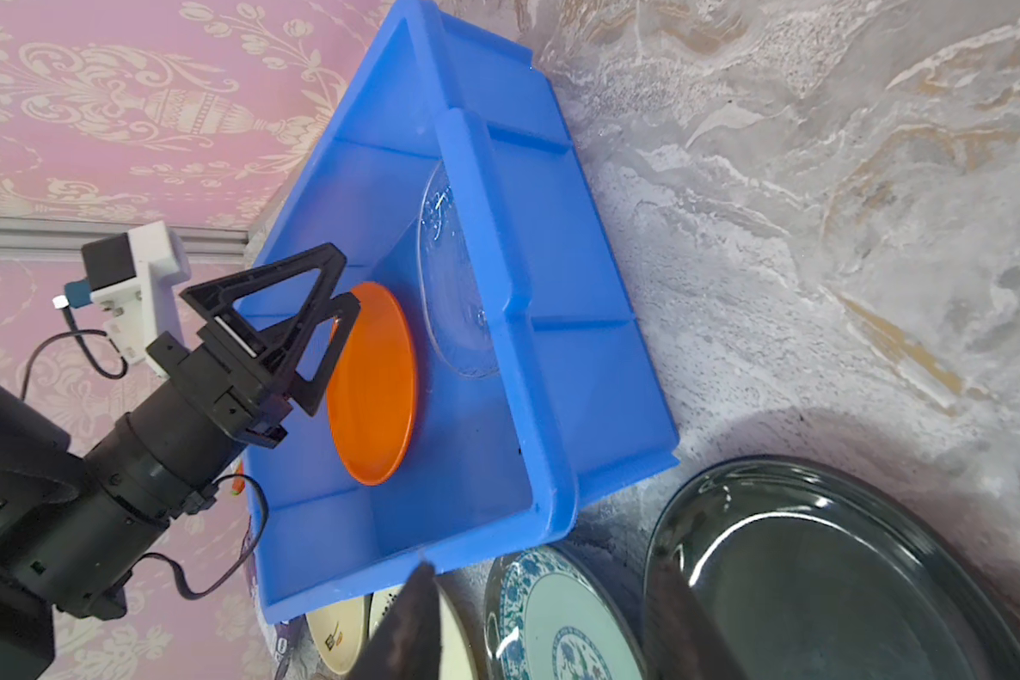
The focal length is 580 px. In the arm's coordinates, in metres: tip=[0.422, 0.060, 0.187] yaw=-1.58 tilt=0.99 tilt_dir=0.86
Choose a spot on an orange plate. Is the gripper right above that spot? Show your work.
Orange plate: at (377, 382)
Where the gripper would land: (898, 445)
Offset right in the image ≈ -0.378 m
Offset up in the image ≈ -0.002 m
Image right, in the arm's axes = (cos(yaw), sin(yaw)) = (cos(-1.58), sin(-1.58)) = (-0.009, -1.000)
Image up, in the arm's axes = (-sin(yaw), cos(yaw)) = (1.000, -0.009)
Move = offset right × image right + offset up × image up = -0.378 × (-0.009, -1.000) + (-0.002) × (1.000, -0.009) = (0.001, 0.378) m
Target = tip + move = (0.422, 0.060) + (0.001, 0.378) = (0.423, 0.438) m
Length of the move = √(0.001² + 0.378²) = 0.378 m
Lined up (within 0.02 m)? 0.378 ≥ 0.02, so no
